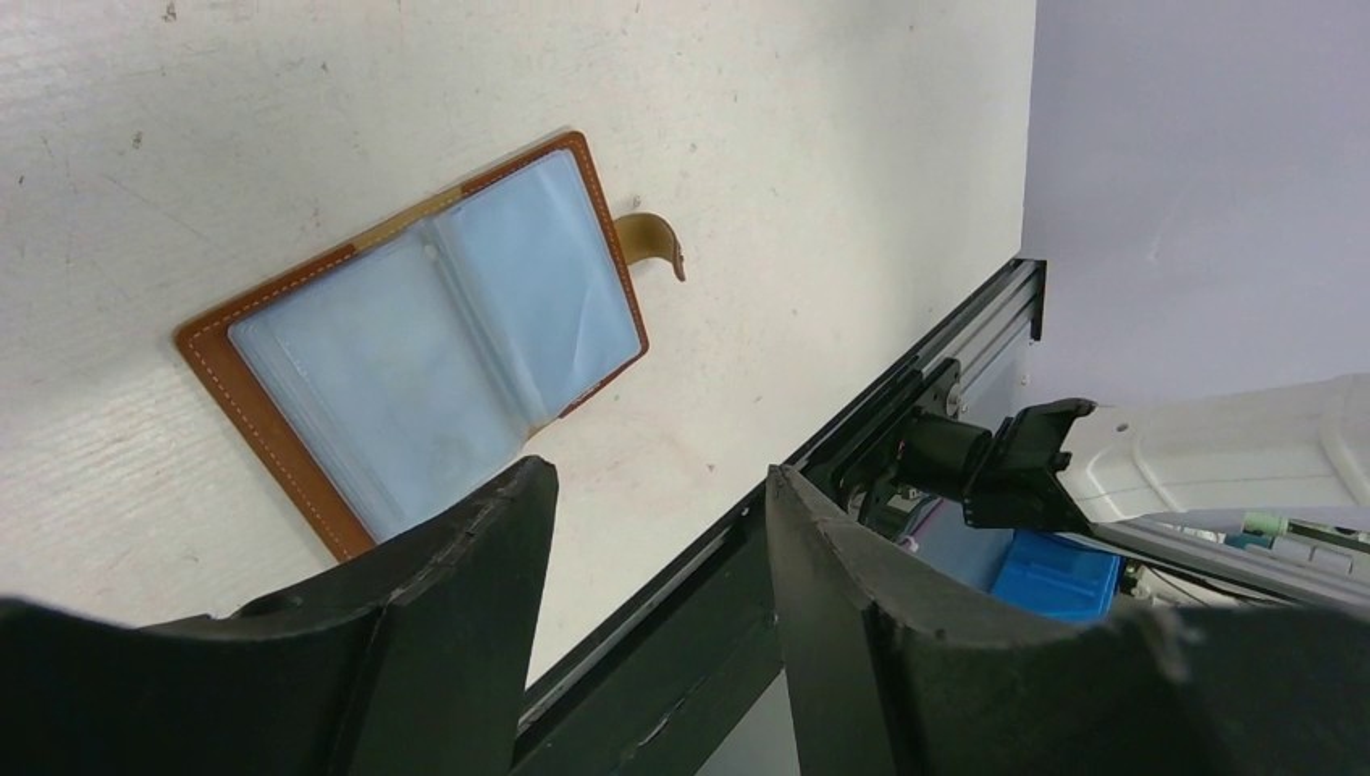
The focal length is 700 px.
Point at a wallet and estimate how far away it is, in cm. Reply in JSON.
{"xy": [396, 359], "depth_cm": 23.8}
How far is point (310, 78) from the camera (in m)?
0.21
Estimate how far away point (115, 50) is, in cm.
17.4
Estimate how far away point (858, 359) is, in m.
0.50
